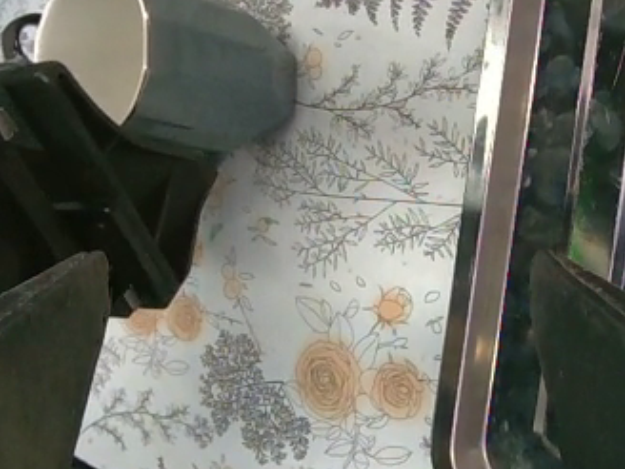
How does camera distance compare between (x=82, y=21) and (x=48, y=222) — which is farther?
(x=82, y=21)

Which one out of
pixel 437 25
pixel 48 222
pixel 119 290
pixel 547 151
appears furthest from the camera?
pixel 437 25

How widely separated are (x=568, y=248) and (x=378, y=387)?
11.6cm

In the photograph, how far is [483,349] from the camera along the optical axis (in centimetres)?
32.6

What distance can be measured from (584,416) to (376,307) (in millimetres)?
247

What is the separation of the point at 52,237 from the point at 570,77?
0.689 feet

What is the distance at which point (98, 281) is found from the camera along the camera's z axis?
14.4cm

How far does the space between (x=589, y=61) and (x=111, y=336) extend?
0.336m

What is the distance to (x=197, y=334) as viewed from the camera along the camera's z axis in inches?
17.33

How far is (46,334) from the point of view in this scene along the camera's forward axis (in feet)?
0.388

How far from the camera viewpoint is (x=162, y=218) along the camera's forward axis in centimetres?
29.8

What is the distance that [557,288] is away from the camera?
131 mm

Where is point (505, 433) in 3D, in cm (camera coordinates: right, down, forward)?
(8.2, 8.4, 32.4)

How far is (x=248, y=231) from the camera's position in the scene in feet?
1.362

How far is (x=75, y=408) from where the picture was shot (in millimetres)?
133

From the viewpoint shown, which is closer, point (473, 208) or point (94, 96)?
point (473, 208)

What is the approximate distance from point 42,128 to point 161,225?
0.210 ft

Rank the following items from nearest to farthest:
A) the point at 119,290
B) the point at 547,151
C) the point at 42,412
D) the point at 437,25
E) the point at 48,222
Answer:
the point at 42,412
the point at 48,222
the point at 119,290
the point at 547,151
the point at 437,25

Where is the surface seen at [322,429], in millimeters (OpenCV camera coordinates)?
(5, 98, 386)

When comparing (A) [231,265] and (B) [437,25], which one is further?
(A) [231,265]

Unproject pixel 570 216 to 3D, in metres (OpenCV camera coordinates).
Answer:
(0.106, -0.008, 0.305)

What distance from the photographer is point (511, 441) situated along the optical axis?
1.060ft

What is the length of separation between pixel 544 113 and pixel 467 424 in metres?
0.137
